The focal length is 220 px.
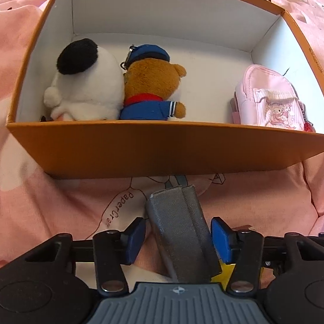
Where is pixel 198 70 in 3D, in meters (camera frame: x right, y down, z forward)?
(0.048, -0.124, 0.278)

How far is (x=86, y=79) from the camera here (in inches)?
5.92

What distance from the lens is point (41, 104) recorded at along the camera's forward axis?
153 mm

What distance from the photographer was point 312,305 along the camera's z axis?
0.041 meters

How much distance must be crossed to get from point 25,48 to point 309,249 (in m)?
0.340

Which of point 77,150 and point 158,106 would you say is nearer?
point 77,150

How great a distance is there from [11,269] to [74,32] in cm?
29.3

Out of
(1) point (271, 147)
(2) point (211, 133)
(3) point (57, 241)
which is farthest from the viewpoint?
(1) point (271, 147)

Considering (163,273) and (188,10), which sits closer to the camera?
(163,273)

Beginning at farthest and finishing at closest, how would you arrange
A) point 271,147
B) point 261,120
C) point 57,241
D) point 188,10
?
1. point 188,10
2. point 261,120
3. point 271,147
4. point 57,241

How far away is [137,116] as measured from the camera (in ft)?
0.597

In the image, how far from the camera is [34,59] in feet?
0.399

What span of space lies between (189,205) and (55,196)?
113 millimetres

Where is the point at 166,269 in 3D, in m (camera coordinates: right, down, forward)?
(0.003, 0.096, 0.181)

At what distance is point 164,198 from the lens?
0.149m

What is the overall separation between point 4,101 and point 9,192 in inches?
3.68

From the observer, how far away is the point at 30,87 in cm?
12.4

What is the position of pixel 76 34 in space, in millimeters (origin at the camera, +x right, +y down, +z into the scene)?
(-119, -175, 250)

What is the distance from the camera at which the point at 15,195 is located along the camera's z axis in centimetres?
14.9

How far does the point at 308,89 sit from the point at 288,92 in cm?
3.0

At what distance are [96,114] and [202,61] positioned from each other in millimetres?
193

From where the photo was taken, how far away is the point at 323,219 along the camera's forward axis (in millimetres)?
229

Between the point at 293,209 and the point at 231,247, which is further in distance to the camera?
the point at 293,209
